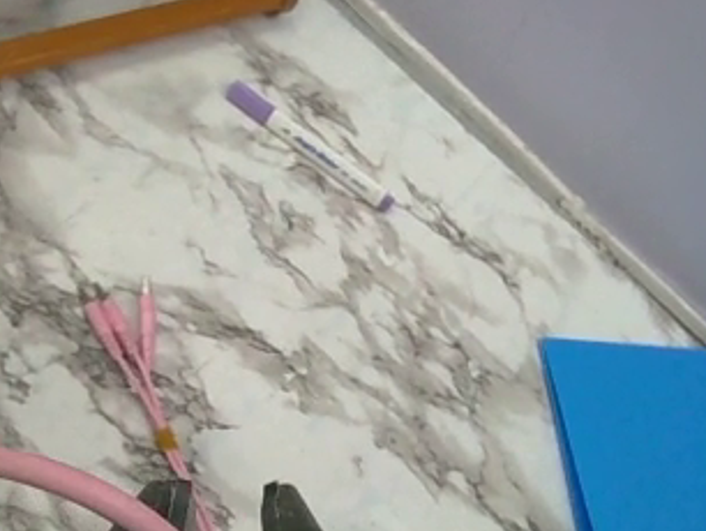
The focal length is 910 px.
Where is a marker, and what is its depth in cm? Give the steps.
Pixel: (289, 130)
Edges: (229, 86), (388, 208)
Apparent size = √((388 - 229)² + (208 - 86)²) = 200 px
Real size ≈ 12.4 cm
Distance from the camera = focal length · real size / apparent size = 910 · 12.4 / 200 = 56.4 cm
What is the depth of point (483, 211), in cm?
59.5
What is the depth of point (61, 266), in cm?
48.6
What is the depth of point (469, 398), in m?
0.535
